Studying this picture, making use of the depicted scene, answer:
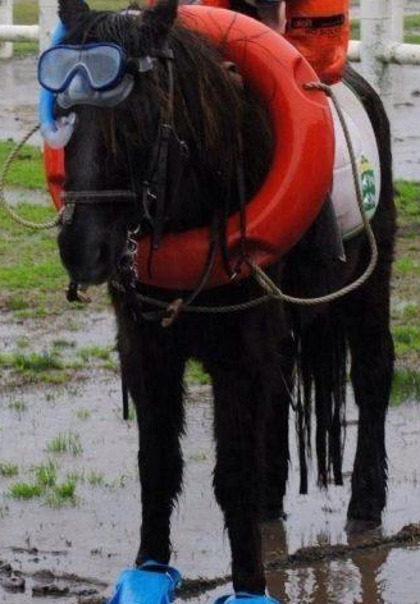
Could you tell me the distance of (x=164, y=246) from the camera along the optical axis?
4020 mm

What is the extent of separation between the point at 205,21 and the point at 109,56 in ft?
2.12

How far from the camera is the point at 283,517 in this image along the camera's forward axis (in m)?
5.31

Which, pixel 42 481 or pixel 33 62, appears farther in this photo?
pixel 33 62

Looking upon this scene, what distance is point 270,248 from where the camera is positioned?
421cm

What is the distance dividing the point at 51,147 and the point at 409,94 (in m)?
11.7

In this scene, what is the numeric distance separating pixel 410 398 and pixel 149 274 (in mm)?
2655

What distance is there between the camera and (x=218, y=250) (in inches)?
161

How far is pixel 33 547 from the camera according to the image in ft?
16.4

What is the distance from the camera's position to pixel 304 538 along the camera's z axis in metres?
5.19

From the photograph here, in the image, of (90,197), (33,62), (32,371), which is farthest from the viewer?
(33,62)

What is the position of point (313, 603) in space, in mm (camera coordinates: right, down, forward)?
(291, 852, 4669)

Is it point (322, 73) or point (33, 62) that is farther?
point (33, 62)

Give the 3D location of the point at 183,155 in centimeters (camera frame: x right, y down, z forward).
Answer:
(-6, -35, 389)

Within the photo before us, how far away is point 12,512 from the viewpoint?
527 cm

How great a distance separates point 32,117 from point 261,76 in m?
10.00

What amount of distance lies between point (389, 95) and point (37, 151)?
4.01 m

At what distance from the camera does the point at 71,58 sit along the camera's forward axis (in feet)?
12.3

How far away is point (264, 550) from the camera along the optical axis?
16.5ft

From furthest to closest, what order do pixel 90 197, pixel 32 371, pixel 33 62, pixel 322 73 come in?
pixel 33 62
pixel 32 371
pixel 322 73
pixel 90 197

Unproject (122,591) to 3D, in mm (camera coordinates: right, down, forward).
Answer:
(-233, 769, 4368)

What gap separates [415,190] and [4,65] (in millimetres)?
9081

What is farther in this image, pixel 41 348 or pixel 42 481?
pixel 41 348
